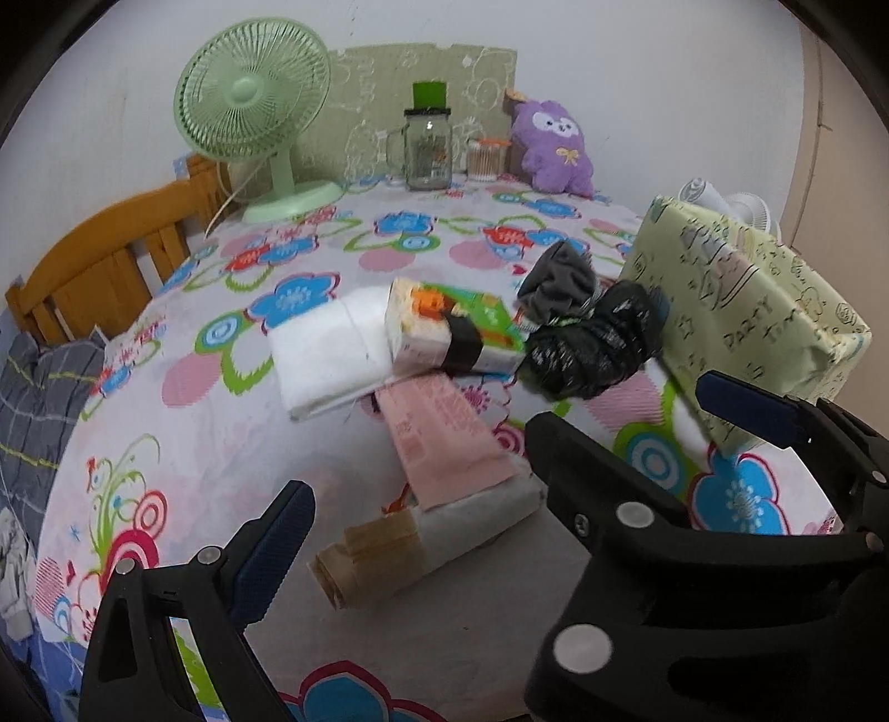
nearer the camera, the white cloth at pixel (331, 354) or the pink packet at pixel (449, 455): the pink packet
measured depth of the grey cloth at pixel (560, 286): 20.1 centimeters
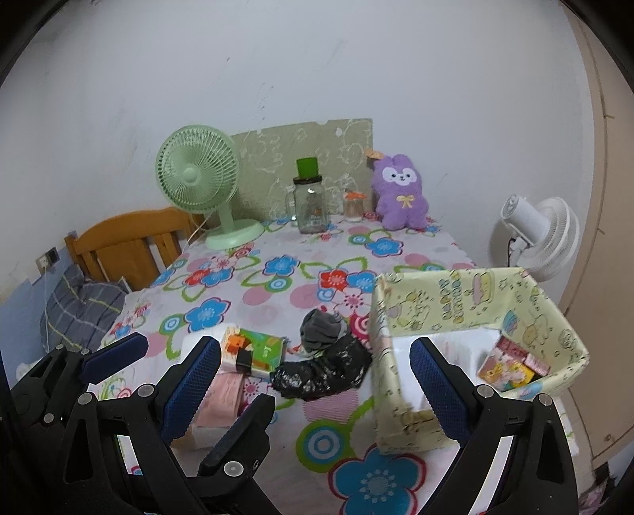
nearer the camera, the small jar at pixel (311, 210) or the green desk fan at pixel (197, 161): the green desk fan
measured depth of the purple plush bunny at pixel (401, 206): 54.9 centimeters
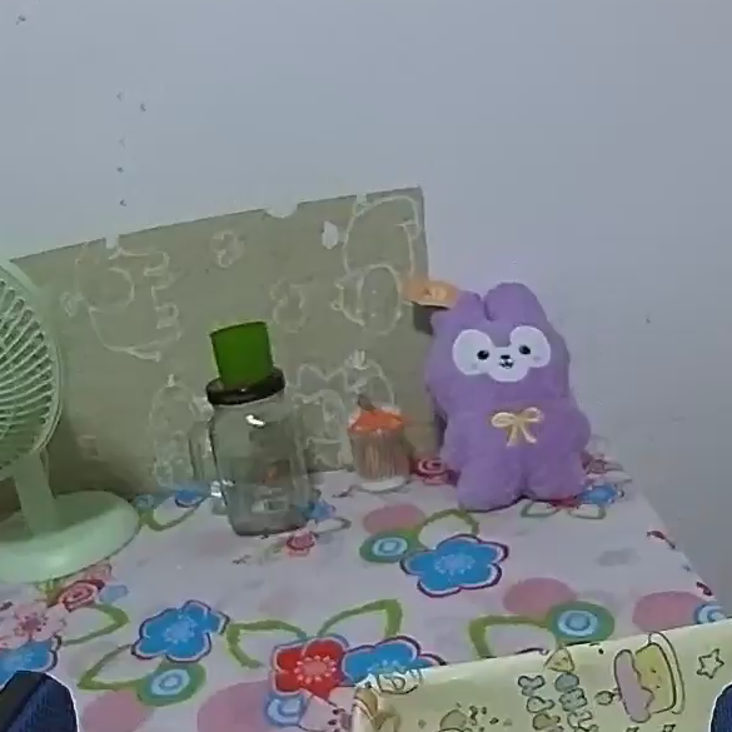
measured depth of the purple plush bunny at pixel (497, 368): 69.1 centimeters
